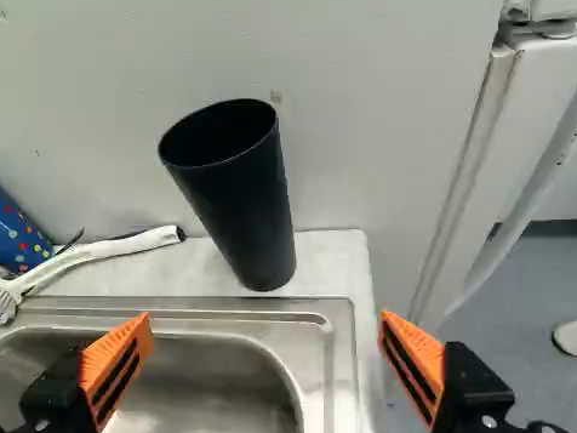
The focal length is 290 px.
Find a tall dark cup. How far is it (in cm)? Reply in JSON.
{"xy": [239, 216], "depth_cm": 21.9}
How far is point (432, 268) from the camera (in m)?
0.39
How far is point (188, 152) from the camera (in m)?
0.23
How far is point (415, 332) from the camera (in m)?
0.15
